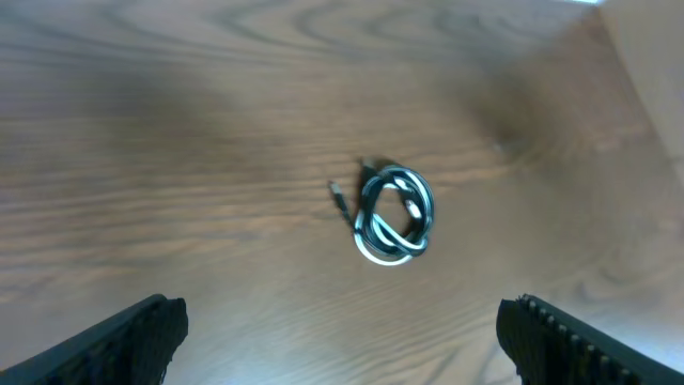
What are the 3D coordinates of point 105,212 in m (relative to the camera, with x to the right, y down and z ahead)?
(-0.201, 0.016, 0.289)

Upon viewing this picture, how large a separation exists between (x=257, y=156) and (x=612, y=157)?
0.67 m

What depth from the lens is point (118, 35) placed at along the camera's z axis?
334 millimetres

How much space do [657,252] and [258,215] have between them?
723mm

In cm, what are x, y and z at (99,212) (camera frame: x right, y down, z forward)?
(-20.4, 1.6, 28.7)

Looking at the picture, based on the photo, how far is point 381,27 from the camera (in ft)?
1.61

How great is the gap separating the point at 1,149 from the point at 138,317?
0.30 metres

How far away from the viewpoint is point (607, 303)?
530 mm

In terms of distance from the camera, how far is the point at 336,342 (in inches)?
13.37

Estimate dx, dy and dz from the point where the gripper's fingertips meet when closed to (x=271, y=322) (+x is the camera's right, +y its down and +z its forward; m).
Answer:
(-0.066, 0.086, 0.225)

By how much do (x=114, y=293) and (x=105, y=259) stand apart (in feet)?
0.10

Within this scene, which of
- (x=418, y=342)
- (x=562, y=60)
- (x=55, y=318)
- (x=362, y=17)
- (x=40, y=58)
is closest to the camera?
(x=55, y=318)

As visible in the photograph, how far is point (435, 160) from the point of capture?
46.2 centimetres

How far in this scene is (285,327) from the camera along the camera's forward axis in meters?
0.32

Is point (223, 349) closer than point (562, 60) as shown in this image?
Yes

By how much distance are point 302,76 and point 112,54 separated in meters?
0.19

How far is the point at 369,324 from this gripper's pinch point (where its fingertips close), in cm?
28.4

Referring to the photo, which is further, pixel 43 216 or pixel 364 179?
pixel 364 179

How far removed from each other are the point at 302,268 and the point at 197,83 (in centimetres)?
21.7

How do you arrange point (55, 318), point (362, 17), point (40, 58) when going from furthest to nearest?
point (362, 17) → point (40, 58) → point (55, 318)

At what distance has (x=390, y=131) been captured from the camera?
1.453ft

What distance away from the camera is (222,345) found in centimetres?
29.8

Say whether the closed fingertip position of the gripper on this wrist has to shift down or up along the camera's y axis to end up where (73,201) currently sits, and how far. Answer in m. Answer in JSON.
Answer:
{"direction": "up", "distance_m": 0.027}

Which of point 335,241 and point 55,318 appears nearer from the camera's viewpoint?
point 55,318

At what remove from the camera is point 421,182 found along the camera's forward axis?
1.304ft

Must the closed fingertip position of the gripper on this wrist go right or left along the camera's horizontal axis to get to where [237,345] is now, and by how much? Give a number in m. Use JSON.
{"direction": "left", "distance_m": 0.093}

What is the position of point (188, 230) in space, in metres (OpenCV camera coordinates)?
(-0.141, 0.034, 0.312)
